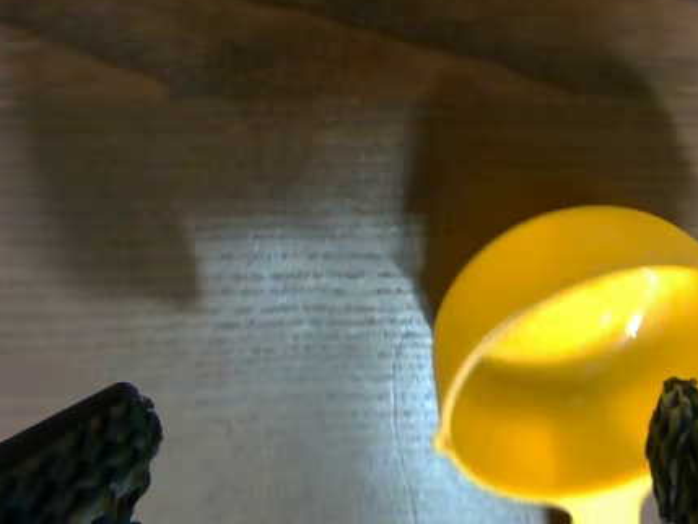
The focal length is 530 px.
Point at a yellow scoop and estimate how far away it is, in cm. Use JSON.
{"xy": [596, 306], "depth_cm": 12.5}
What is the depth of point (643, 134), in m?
0.113
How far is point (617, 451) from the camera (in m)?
0.119
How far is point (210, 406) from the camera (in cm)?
12.6
